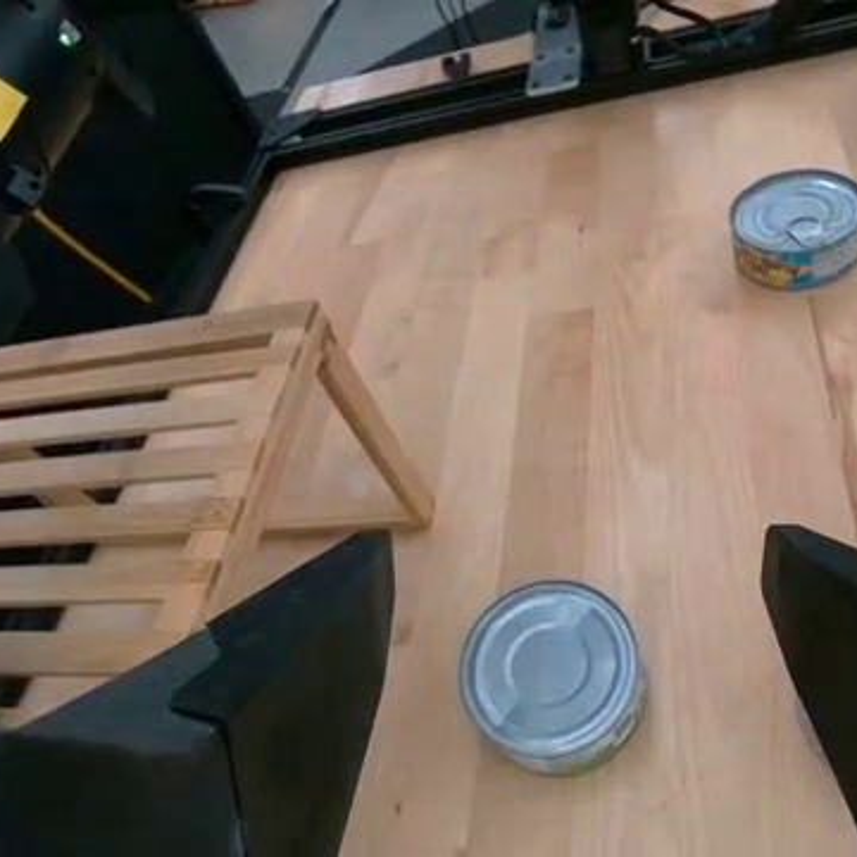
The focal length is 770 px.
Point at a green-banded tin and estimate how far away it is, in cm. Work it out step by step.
Position in the image: (551, 667)
Endpoints: (488, 608), (623, 743)
Span in the image = √((623 − 488)² + (743 − 608)²) = 191 px
Real span ≈ 8.8 cm
Distance = focal length × real span / span in the image = 770 × 8.8 / 191 = 35.5 cm
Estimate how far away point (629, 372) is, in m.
0.497
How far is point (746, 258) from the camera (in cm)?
51.0
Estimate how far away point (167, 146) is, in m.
1.714
